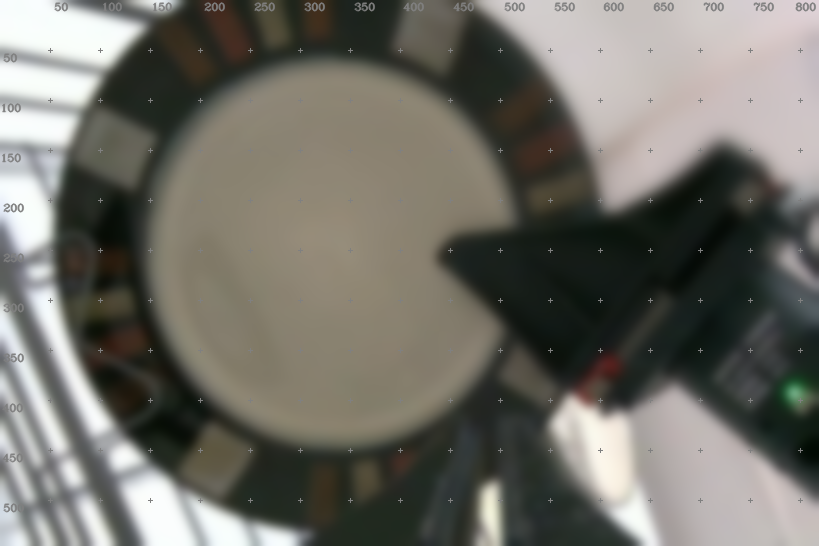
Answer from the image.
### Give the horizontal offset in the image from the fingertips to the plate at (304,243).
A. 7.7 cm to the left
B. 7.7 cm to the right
A. 7.7 cm to the left

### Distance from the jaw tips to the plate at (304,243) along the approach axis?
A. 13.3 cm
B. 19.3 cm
A. 13.3 cm

